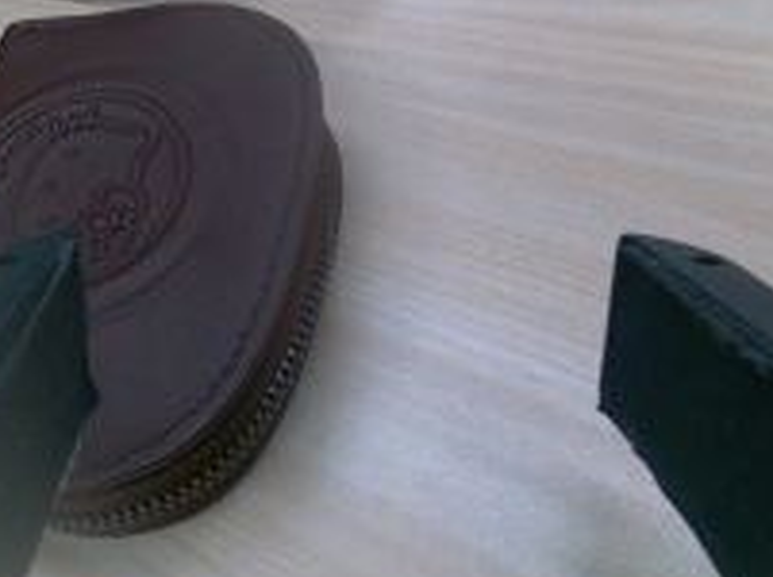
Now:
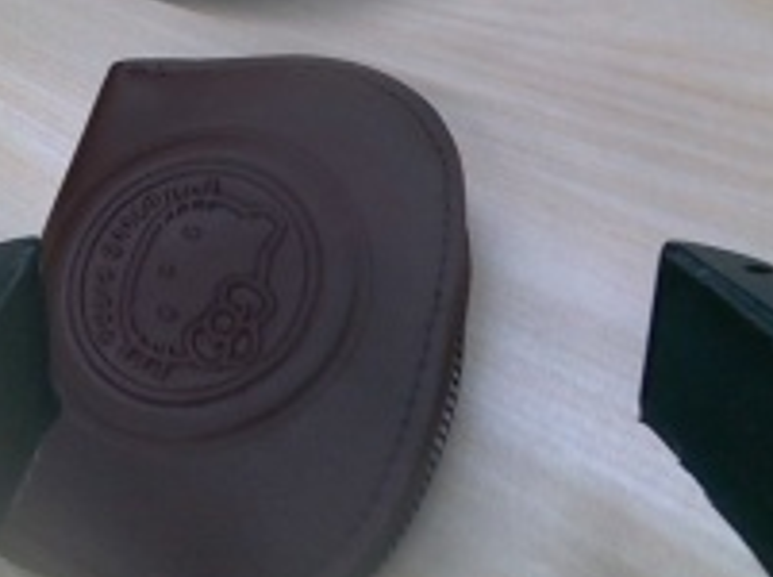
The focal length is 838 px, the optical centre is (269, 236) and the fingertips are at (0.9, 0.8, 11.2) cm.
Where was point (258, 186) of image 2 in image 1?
[135, 106]
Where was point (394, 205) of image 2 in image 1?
[258, 109]
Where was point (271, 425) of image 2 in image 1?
[140, 302]
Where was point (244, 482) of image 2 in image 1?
[113, 354]
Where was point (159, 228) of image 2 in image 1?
[42, 151]
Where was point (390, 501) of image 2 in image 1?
[248, 357]
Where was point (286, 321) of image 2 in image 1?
[157, 214]
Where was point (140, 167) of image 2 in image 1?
[25, 104]
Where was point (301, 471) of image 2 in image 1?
[168, 338]
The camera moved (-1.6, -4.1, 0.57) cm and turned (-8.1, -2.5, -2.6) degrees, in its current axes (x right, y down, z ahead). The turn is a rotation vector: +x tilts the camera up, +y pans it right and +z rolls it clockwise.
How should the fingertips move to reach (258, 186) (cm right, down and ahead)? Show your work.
Same point in image 1: (135, 106)
Lens distortion: small
Corrected for the turn = (135, 106) rotated by (8.1, 2.5, 2.6) degrees = (177, -23)
Shift in y = -23 − 186 = -209 px
Pixels from centre = -23 − 236 = -259 px
Depth = (focal length × move down − pixels from centre × move ahead) / shift = (838 × (-4.1) − (-259) × 0.57) / (-209) = (-3435.8 − (-147.63)) / (-209) = -3288.17 / (-209) = 15.7 cm
Right of the camera = (x − centre x) × depth / focal length = (258 − 269) × 15.7 / 838 = -0.2 cm
Down from the camera = (y − centre y) × depth / focal length = (186 − 236) × 15.7 / 838 = -0.9 cm
From the fingertips = (right, down, depth) − fingertips = (-0.2, -0.9, 15.7) − (0.9, 0.8, 11.2) = (-1.1, -1.7, 4.5) cm
Would the fingertips close on that exact spot? no
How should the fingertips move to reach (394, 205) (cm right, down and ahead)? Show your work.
Same point in image 1: (258, 109)
Lens distortion: small
Corrected for the turn = (258, 109) rotated by (8.1, 2.5, 2.6) degrees = (304, -15)
Shift in y = -15 − 205 = -220 px
Pixels from centre = -15 − 236 = -251 px
Depth = (focal length × move down − pixels from centre × move ahead) / shift = (838 × (-4.1) − (-251) × 0.57) / (-220) = (-3435.8 − (-143.07)) / (-220) = -3292.73 / (-220) = 15.0 cm
Right of the camera = (x − centre x) × depth / focal length = (394 − 269) × 15.0 / 838 = 2.2 cm
Down from the camera = (y − centre y) × depth / focal length = (205 − 236) × 15.0 / 838 = -0.6 cm
From the fingertips = (right, down, depth) − fingertips = (2.2, -0.6, 15.0) − (0.9, 0.8, 11.2) = (1.3, -1.4, 3.8) cm
Would the fingertips close on that exact spot? no
